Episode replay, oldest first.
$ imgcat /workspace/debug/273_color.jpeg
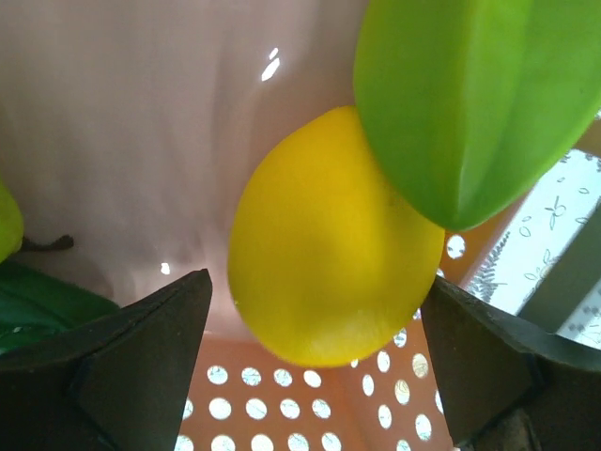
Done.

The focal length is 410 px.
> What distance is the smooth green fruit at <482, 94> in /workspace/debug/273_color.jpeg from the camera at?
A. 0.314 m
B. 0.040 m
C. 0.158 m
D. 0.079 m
D
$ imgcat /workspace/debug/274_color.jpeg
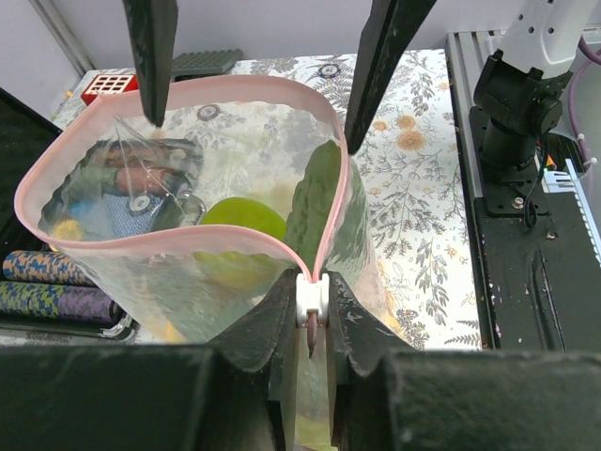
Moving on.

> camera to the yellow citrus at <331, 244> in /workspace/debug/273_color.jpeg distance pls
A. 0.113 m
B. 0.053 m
A
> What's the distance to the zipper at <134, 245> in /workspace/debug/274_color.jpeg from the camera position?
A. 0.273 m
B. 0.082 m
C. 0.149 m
C
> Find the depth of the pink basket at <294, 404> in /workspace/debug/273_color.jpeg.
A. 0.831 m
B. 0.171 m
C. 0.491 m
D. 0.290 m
B
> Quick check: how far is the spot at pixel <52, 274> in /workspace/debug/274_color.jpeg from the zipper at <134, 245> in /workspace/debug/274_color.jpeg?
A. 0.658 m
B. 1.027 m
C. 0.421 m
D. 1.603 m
C
